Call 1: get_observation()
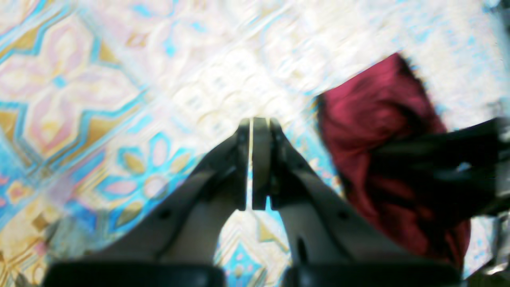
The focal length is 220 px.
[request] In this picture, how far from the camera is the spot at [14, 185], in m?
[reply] 0.119m
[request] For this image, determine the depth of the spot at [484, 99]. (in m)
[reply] 0.440m
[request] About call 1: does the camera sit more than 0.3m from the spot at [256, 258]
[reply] no
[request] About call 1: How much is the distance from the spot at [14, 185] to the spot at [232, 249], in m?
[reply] 0.140m
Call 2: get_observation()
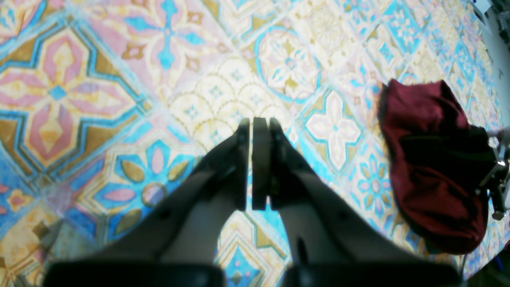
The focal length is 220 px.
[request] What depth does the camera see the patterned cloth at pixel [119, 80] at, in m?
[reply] 0.156m
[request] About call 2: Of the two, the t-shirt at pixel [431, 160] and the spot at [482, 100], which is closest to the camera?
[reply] the t-shirt at pixel [431, 160]
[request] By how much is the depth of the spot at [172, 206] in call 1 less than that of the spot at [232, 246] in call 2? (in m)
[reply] 0.106m
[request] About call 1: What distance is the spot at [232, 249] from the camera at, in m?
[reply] 0.168m
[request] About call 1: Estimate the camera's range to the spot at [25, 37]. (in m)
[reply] 0.132m
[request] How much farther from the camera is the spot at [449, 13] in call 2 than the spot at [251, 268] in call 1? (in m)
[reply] 0.321m
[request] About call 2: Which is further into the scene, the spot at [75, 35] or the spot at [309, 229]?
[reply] the spot at [75, 35]
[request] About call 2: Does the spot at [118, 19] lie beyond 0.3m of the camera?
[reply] no
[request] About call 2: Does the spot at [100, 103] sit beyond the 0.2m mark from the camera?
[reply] no
